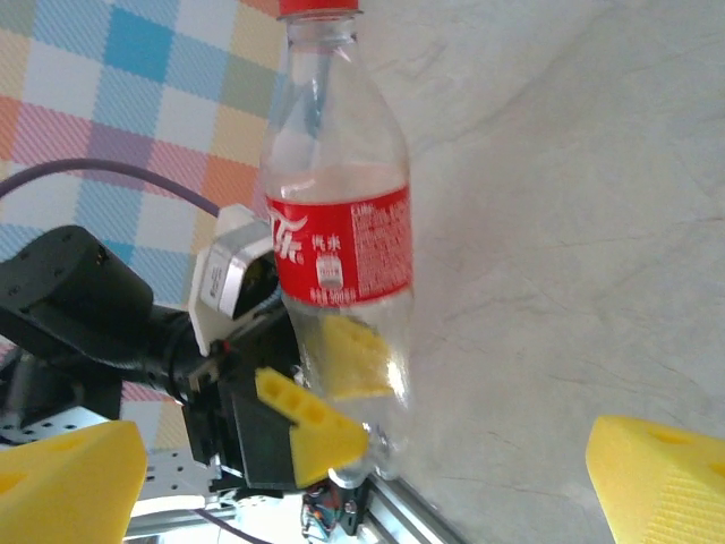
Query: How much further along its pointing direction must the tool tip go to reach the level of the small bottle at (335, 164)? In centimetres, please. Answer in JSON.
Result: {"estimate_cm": 9.9}
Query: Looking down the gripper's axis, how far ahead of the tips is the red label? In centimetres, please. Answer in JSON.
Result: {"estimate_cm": 9.2}
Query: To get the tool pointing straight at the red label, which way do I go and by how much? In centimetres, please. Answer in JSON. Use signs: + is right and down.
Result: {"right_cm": -0.7, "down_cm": -0.2}
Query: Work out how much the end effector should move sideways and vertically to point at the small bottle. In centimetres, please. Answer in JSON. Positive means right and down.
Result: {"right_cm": -1.0, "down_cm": -3.5}
